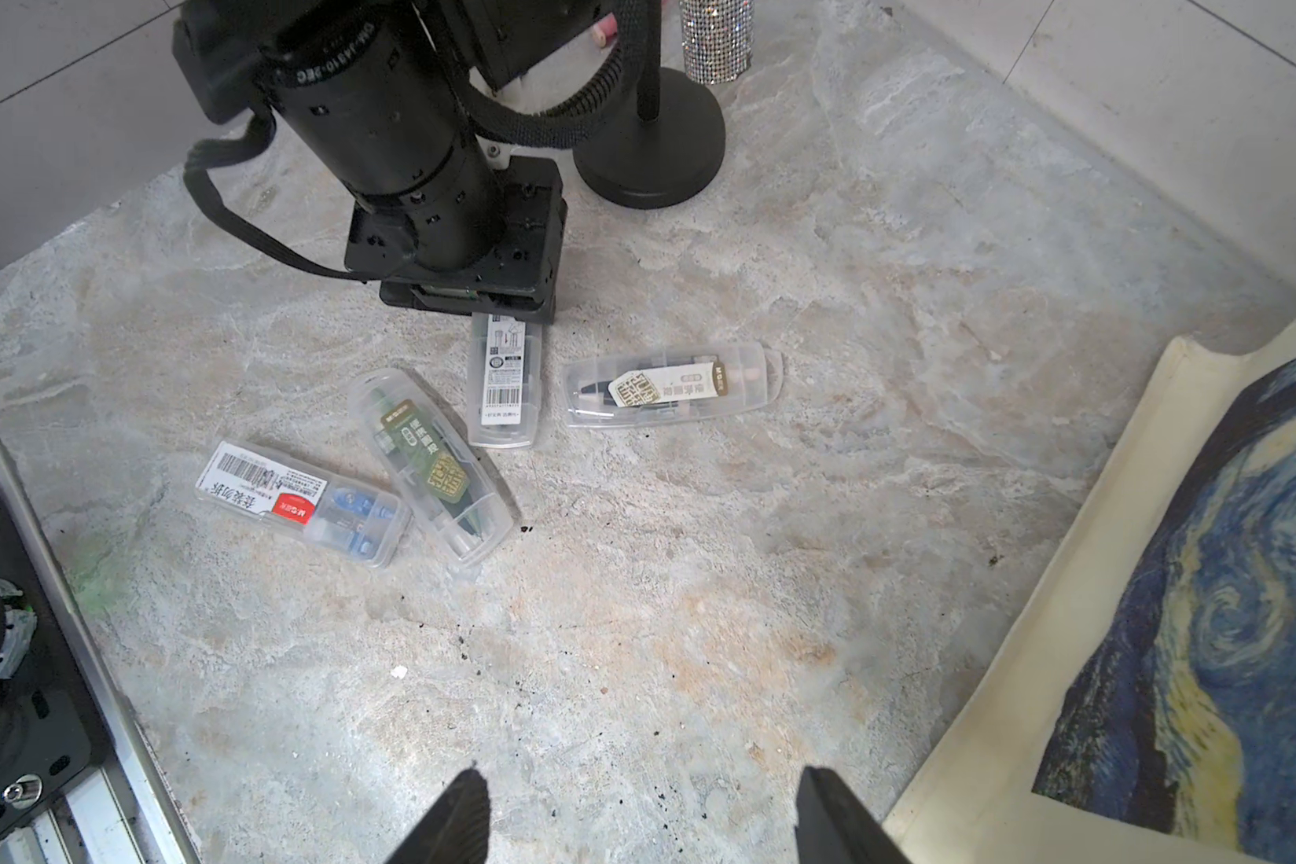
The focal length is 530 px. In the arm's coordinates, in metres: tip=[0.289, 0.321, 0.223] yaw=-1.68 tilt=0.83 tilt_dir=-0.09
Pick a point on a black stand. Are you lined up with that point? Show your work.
Black stand: pixel (648, 159)
Going straight down, the gripper lands at: (654, 732)
Gap right in the picture ≈ -0.007 m
Gap up in the picture ≈ 0.363 m
Picture right, in the arm's axes = (cos(yaw), sin(yaw)) = (cos(-1.68), sin(-1.68)) = (-0.109, -0.994)
Picture up, in the arm's axes = (-sin(yaw), cos(yaw)) = (0.994, -0.109)
Move = gap right · picture right + gap up · picture up = -0.007 · (-0.109, -0.994) + 0.363 · (0.994, -0.109) = (0.362, -0.033) m
Goal = tip + move = (0.289, 0.321) + (0.362, -0.033) = (0.651, 0.288) m
Distance to move = √(0.362² + (-0.033)²) = 0.364 m
Lined up (within 0.02 m)? 0.364 ≥ 0.02, so no
